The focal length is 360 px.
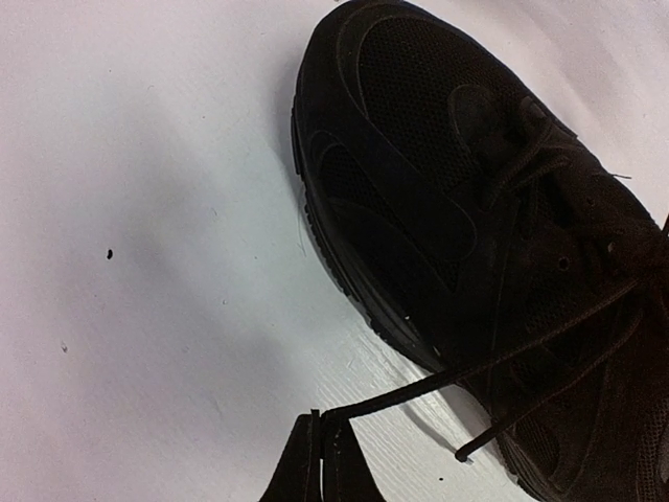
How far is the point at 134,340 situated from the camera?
0.150 meters

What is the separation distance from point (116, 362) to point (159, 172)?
0.097m

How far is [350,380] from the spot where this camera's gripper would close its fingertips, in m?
0.062

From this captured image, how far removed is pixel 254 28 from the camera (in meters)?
0.174

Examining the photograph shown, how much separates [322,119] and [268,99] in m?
0.063

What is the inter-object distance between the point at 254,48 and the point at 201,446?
0.207 m

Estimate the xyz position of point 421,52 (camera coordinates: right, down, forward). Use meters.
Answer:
(0.033, -0.066, 0.108)

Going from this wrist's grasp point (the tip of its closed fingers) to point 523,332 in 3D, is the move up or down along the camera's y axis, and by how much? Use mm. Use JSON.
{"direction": "up", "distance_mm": 25}

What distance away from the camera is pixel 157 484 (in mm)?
141

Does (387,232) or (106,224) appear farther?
(106,224)

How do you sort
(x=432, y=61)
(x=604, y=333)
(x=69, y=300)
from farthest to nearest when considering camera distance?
(x=69, y=300)
(x=432, y=61)
(x=604, y=333)

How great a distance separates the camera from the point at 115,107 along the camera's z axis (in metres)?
0.164

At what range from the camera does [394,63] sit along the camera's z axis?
0.110 m

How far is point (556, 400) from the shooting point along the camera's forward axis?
0.095 m

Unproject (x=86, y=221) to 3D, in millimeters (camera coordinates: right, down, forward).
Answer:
(-124, -12, 156)

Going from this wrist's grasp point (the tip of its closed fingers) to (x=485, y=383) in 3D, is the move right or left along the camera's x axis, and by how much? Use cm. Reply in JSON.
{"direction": "right", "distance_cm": 5.5}

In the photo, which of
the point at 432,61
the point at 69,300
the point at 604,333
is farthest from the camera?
the point at 69,300

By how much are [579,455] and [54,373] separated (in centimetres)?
24.3

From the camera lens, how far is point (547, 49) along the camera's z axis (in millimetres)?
185

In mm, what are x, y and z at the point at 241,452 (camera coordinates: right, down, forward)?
(-40, 98, 146)

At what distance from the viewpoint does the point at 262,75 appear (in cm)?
17.0

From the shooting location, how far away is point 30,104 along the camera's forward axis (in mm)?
163

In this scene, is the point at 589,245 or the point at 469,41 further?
the point at 469,41

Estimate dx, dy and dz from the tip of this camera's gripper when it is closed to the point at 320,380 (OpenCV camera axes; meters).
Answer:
(-0.003, 0.009, 0.059)

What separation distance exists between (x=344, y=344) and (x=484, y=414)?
82 mm

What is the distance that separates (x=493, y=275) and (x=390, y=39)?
88 millimetres
